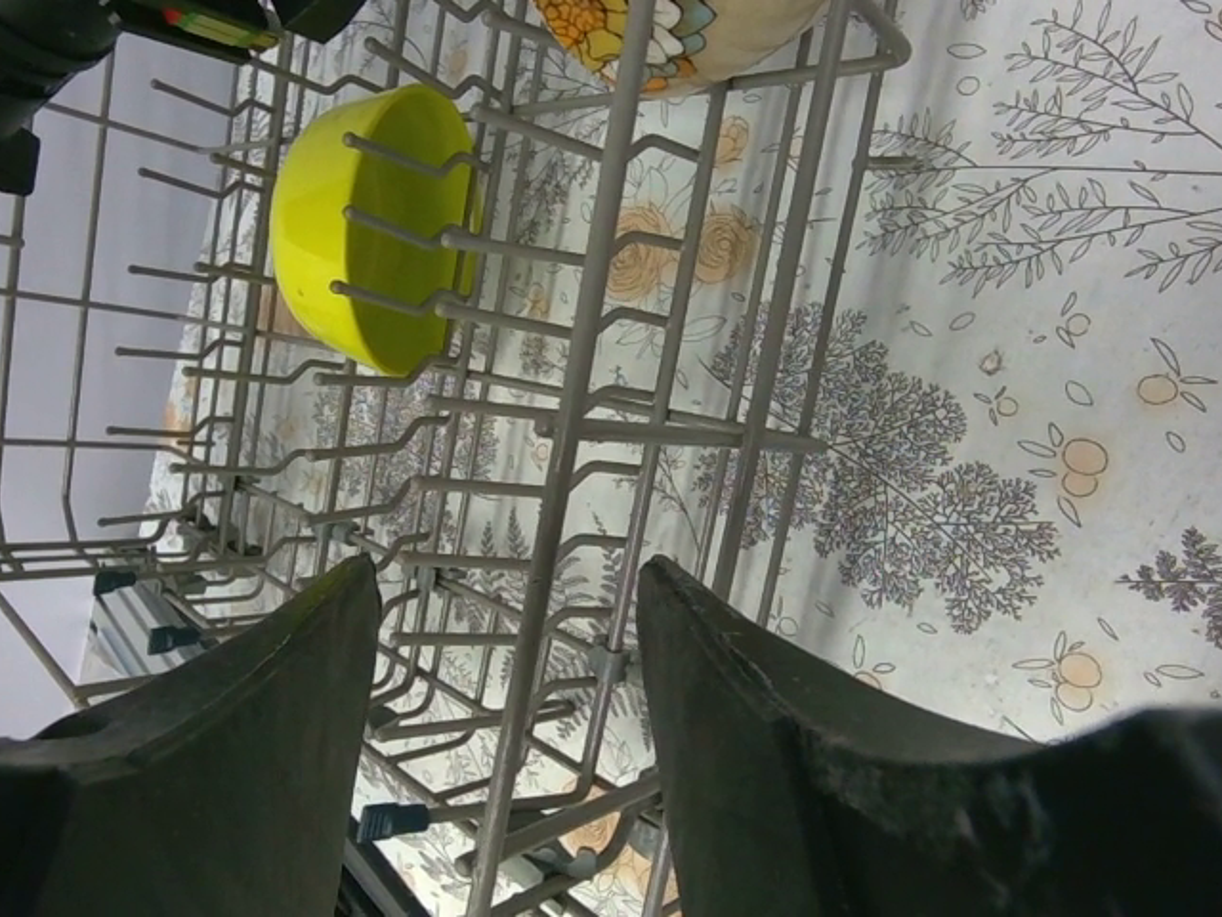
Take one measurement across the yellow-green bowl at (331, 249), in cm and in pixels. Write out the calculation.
Real size ≈ 9.3 cm
Opposite edges: (347, 355), (385, 92)
Size in pixels = sqrt((385 - 347)^2 + (355 - 92)^2) = 266 px
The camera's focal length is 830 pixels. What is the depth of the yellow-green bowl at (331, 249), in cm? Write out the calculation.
Depth = focal length * real size / size in pixels = 830 * 9.3 / 266 = 29.0 cm
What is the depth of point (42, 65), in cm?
23.6
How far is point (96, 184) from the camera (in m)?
0.51
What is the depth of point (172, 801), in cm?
6.1
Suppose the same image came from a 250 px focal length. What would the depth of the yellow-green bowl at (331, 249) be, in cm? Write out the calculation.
Depth = focal length * real size / size in pixels = 250 * 9.3 / 266 = 8.7 cm
